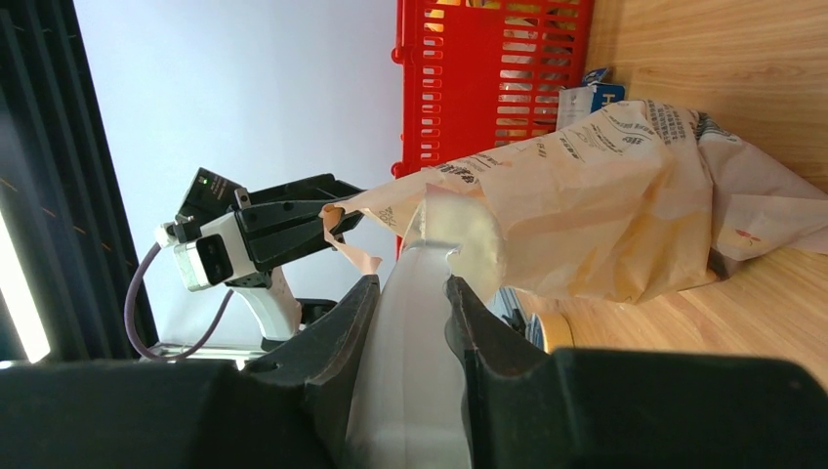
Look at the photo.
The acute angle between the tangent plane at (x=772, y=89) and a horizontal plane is 0°.
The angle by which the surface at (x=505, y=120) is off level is 83°.
